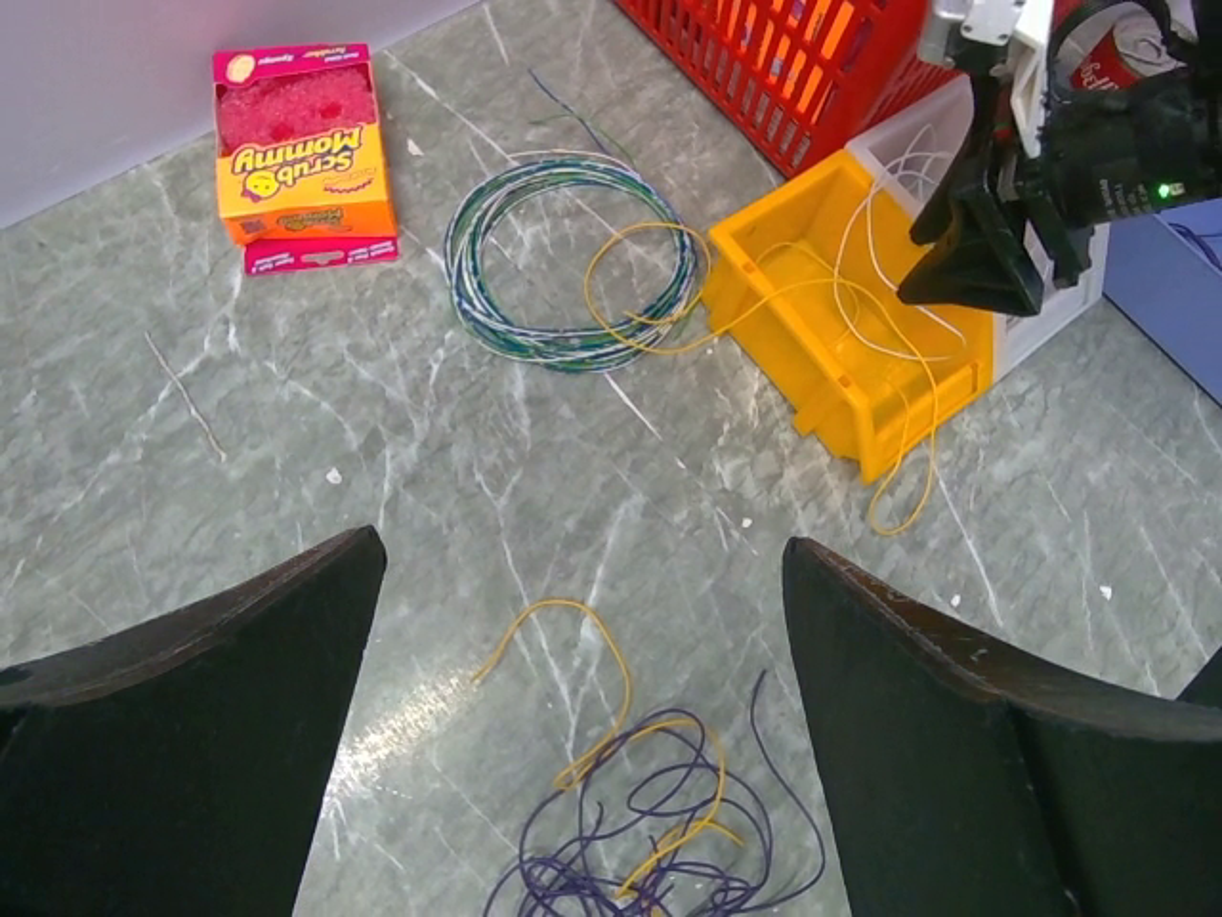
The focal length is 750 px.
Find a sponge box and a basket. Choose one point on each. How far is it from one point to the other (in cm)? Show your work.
Sponge box: at (302, 176), depth ≈ 47.7 cm
Basket: at (804, 71), depth ≈ 47.2 cm
Difference across the image ≈ 32.8 cm
Depth difference = 47.7 - 47.2 = 0.5 cm
Distance = sqrt(difference across the image^2 + depth difference^2) = sqrt(32.8^2 + 0.5^2) = 32.8 cm
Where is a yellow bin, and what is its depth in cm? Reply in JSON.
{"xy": [850, 392], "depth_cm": 42.4}
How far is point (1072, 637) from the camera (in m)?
0.47
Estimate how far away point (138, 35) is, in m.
0.45
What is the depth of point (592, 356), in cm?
49.7
